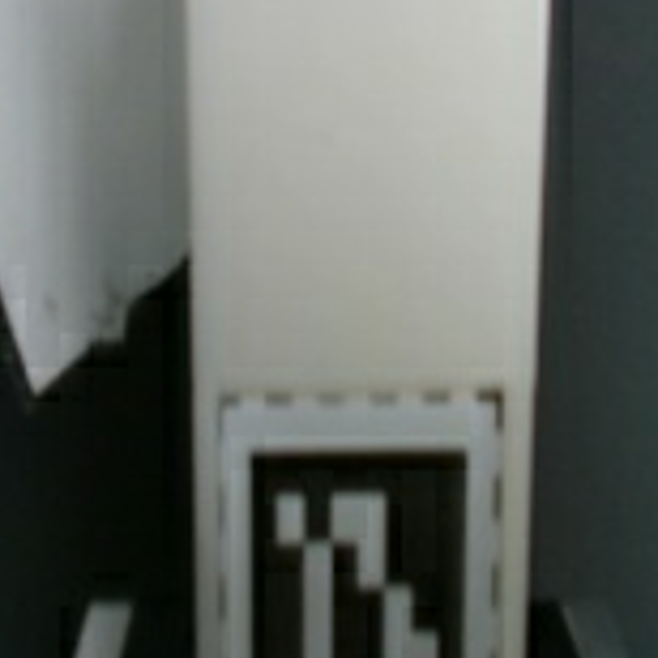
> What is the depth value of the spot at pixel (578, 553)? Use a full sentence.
In camera coordinates, the spot at pixel (578, 553) has a depth of 0.104 meters.
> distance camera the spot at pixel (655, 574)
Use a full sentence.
The camera is separated from the spot at pixel (655, 574) by 0.105 meters.
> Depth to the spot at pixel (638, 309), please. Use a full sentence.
The depth of the spot at pixel (638, 309) is 0.101 meters.
